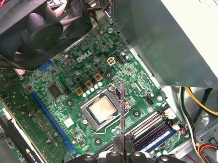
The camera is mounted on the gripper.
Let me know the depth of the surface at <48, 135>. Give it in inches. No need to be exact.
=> Roughly 8 in from the viewpoint.
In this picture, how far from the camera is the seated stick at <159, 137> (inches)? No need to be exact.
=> Roughly 9 in from the viewpoint.
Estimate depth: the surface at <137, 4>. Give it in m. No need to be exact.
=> 0.14 m from the camera.
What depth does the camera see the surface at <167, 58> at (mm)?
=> 160 mm, roughly.
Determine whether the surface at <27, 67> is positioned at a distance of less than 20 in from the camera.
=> yes
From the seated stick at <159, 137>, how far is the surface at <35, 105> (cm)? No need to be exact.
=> It's about 19 cm.
